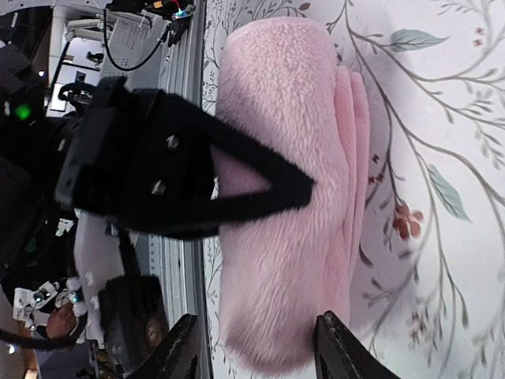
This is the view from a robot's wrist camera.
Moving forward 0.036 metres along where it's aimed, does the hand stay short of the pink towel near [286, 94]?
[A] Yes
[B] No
A
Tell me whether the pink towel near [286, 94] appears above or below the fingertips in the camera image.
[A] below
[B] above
B
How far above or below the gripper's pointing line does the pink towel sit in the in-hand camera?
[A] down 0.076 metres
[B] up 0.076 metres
B
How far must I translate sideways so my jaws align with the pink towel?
Right 0.013 metres.
